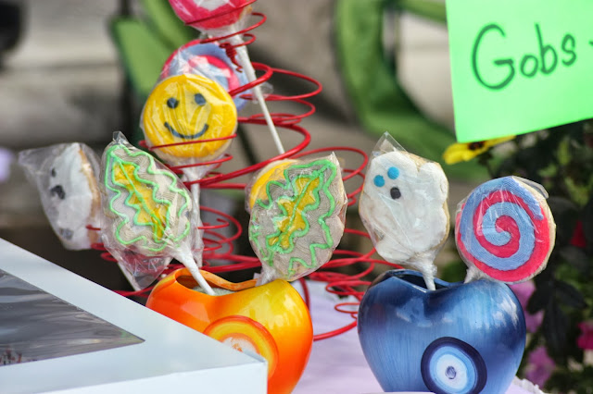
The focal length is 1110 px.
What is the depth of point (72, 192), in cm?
85.3
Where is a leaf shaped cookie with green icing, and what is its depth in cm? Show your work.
Pixel: (144, 212)
Edges: (118, 132), (162, 269)
Apparent span = sqrt((162 - 118)**2 + (269 - 132)**2) = 144 px
True span ~ 9.5 cm
Depth = focal length * true span / apparent span = 1110 * 9.5 / 144 = 73.2 cm
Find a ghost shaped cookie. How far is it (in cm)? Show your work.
Pixel: (405, 208)
Edges: (395, 149), (417, 268)
Apparent span = sqrt((417 - 395)**2 + (268 - 149)**2) = 121 px
True span ~ 8.0 cm
Depth = focal length * true span / apparent span = 1110 * 8.0 / 121 = 73.4 cm
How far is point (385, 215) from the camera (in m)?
0.736
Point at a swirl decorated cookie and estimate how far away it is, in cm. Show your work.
Pixel: (505, 230)
Edges: (496, 279), (515, 177)
Apparent span = sqrt((515 - 496)**2 + (279 - 177)**2) = 104 px
True span ~ 6.7 cm
Depth = focal length * true span / apparent span = 1110 * 6.7 / 104 = 71.5 cm
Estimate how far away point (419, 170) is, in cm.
73.0
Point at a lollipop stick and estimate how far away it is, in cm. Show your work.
Pixel: (257, 89)
Edges: (234, 35), (282, 153)
Apparent span = sqrt((282 - 234)**2 + (153 - 35)**2) = 127 px
True span ~ 10.3 cm
Depth = focal length * true span / apparent span = 1110 * 10.3 / 127 = 90.0 cm
